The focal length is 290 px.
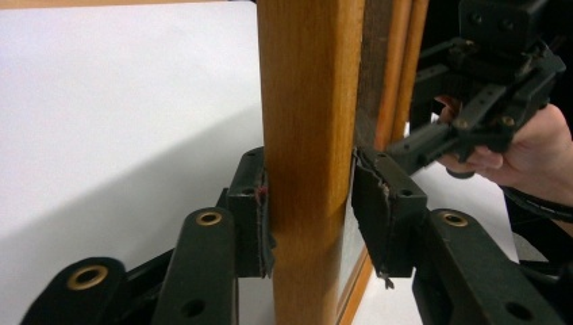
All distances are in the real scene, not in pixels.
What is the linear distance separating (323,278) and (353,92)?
0.057 metres

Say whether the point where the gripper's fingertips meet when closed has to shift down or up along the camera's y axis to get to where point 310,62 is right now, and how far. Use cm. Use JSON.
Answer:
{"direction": "up", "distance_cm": 2.5}

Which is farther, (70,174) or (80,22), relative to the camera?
(80,22)

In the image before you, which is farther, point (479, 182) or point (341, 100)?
point (479, 182)

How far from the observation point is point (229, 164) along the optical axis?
0.221m

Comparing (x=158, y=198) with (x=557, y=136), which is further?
(x=557, y=136)

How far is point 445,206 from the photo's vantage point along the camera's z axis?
297 mm

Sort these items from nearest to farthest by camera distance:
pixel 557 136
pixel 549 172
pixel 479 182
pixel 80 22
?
pixel 557 136 → pixel 549 172 → pixel 80 22 → pixel 479 182

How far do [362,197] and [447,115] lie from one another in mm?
178

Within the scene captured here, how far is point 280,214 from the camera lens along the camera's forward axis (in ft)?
0.289

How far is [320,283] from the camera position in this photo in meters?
0.093

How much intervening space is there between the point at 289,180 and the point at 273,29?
3.9 centimetres

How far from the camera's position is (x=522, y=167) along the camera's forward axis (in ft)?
0.751

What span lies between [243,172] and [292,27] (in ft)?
0.137

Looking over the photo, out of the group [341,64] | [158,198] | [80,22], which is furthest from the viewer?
[80,22]

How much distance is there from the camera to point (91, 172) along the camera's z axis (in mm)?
172

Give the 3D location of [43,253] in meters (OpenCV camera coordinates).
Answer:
(-0.112, 0.042, 0.134)

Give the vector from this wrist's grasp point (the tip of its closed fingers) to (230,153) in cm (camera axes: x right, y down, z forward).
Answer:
(-5.4, -0.9, 11.8)

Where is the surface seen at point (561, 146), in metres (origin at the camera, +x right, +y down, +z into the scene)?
(0.198, -0.011, 0.209)

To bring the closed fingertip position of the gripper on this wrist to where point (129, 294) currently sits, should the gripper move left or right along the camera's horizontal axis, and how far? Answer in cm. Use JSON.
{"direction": "left", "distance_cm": 4.3}

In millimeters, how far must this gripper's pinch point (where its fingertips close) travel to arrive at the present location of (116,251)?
111

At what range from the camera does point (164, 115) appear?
0.757 feet

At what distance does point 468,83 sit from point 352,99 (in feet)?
0.574

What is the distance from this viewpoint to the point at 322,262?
90mm

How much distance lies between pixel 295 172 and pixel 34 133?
0.183 m

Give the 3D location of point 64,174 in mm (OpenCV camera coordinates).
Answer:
(-126, 6, 165)

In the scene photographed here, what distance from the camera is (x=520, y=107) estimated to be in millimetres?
166
